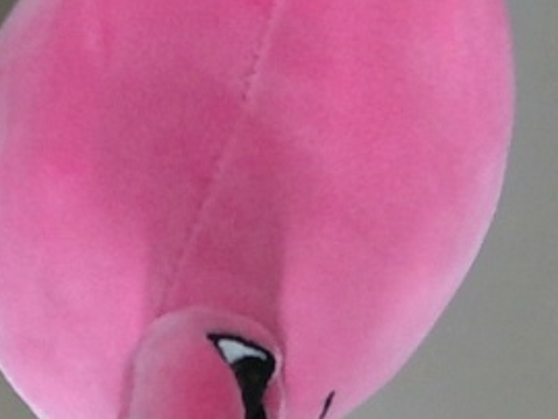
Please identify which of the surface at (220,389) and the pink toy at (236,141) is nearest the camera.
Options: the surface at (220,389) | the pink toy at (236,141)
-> the surface at (220,389)
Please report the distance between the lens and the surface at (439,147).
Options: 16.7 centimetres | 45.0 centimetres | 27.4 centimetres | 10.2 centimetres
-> 16.7 centimetres
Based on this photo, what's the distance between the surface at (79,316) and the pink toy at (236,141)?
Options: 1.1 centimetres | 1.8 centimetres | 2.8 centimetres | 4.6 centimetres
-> 4.6 centimetres
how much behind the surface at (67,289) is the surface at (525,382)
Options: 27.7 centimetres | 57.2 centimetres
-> 57.2 centimetres
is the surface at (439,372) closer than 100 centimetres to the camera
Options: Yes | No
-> Yes
